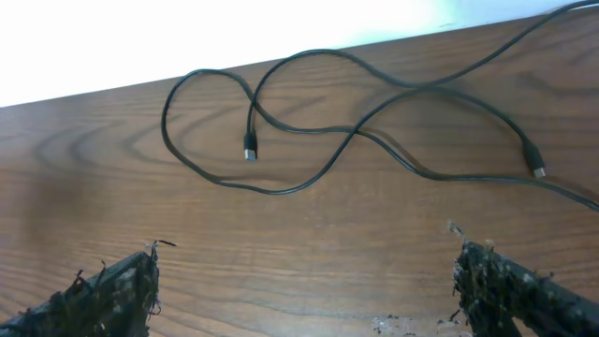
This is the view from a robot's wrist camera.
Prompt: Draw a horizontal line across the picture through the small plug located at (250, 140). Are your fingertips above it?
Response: no

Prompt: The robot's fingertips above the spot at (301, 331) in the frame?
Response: yes

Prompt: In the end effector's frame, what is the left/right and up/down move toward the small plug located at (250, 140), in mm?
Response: 58 left, then 53 down

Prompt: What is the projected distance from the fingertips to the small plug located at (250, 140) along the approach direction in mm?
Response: 277

